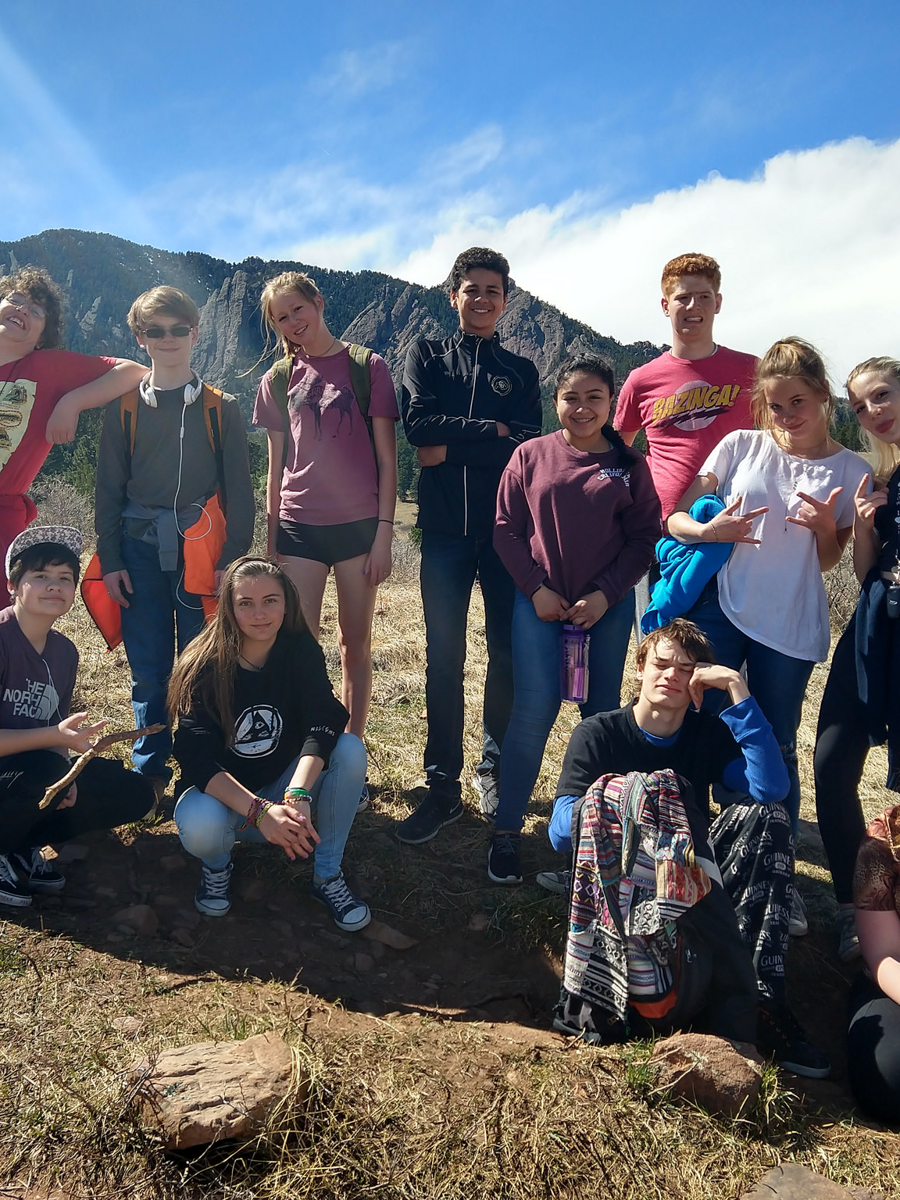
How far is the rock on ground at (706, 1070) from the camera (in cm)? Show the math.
Edges: (651, 1056), (760, 1087)
Physical span ≈ 31.6 cm
Apparent span = sqrt((760 - 651)^2 + (1087 - 1056)^2) = 113 px
Focal length ≈ 830 px
Depth = focal length * physical span / apparent span = 830 * 31.6 / 113 = 232.1 cm
